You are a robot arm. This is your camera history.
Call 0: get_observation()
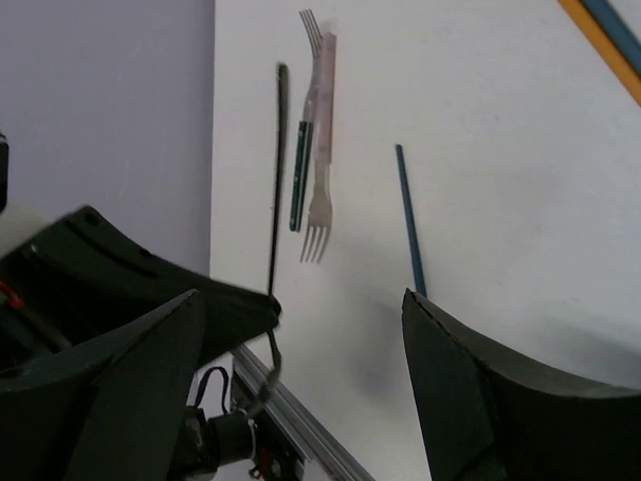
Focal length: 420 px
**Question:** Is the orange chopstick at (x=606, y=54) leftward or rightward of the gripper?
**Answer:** Right

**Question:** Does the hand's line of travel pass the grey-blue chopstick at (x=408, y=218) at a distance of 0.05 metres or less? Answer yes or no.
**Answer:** No

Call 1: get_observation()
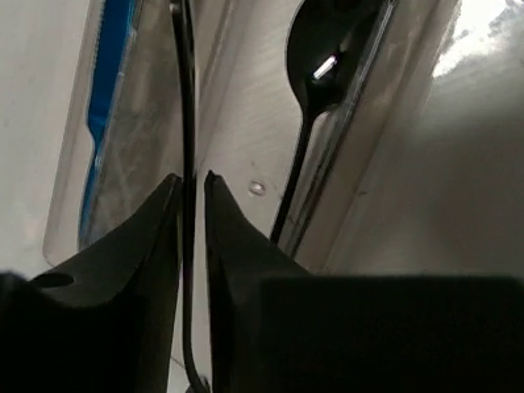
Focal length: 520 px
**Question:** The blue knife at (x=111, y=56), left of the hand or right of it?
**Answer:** Left

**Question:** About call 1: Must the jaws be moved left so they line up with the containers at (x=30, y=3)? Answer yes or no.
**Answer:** Yes

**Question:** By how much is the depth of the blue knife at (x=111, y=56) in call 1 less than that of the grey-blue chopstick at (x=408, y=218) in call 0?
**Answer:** 0.048 metres

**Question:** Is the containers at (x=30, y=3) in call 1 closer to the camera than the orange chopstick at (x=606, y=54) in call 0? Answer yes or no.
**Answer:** No

